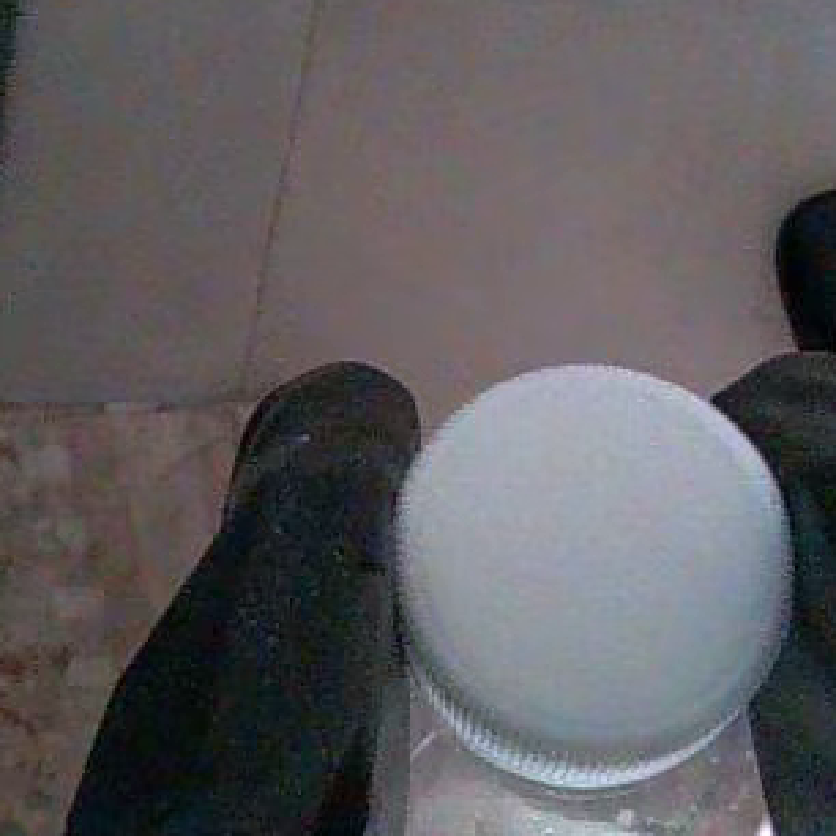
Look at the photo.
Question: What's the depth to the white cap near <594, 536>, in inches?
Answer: Around 3.0 inches

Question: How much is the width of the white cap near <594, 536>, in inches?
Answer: Around 1.0 inches

